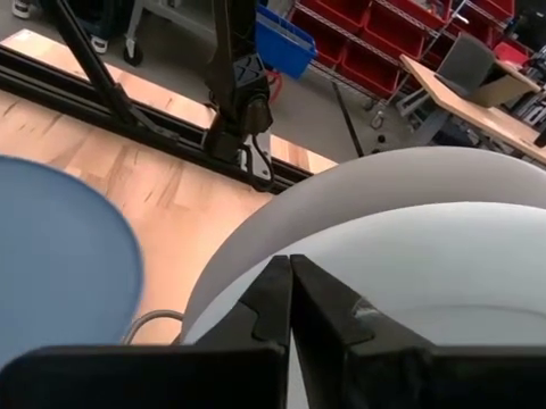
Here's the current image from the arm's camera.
distance camera the point at 512,71
[centimetres] 318.7
distance camera the point at 249,318
[centimetres] 6.7
distance camera the point at 358,44
[centimetres] 322.6
